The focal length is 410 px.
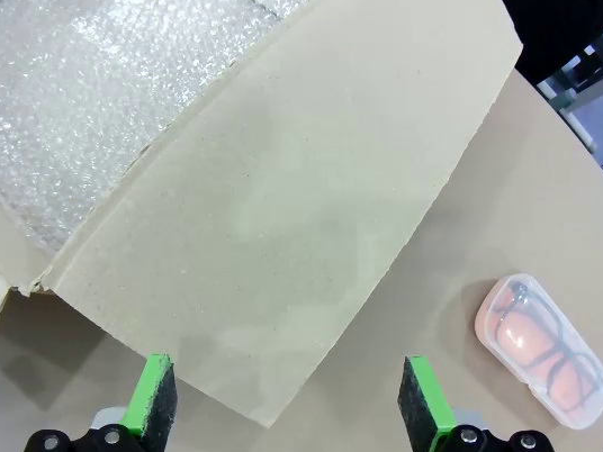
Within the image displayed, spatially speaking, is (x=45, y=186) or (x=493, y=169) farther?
(x=493, y=169)

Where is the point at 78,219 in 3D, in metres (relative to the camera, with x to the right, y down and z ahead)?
(-0.134, -0.005, 0.219)

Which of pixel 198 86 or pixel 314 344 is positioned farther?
pixel 198 86

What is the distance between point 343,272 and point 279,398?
70mm

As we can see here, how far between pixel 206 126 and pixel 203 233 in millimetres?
42

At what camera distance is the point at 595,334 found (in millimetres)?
293

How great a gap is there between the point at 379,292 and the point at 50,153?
23.0 cm

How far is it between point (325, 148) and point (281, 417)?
0.17m

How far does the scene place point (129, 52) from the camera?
23.9 centimetres

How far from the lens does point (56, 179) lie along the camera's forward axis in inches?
8.61

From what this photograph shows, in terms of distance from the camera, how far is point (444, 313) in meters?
0.26

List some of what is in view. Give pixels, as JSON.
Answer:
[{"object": "pink glasses case", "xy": [541, 352]}]

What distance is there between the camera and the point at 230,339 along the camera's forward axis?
16.9cm

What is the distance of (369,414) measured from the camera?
244 mm

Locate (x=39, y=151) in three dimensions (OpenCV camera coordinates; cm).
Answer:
(-16.5, -4.9, 21.7)

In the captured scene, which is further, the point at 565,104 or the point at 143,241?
the point at 565,104

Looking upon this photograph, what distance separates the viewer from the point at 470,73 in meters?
0.23

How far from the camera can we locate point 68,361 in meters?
0.21
